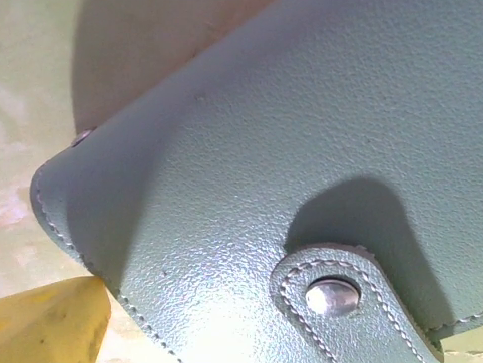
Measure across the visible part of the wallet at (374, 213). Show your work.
True size ≈ 7.3 cm
Edge pixels: (242, 25), (458, 332)
Size in the image = sqrt((458 - 242)^2 + (332 - 25)^2) = 375 px
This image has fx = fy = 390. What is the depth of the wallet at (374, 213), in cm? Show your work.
Depth = focal length * true size / size in the image = 390 * 7.3 / 375 = 7.6 cm
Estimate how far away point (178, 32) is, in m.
0.09
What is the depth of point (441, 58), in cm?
6.2
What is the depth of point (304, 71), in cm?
6.5
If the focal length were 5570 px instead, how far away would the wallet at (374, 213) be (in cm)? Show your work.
Depth = focal length * true size / size in the image = 5570 * 7.3 / 375 = 108.4 cm
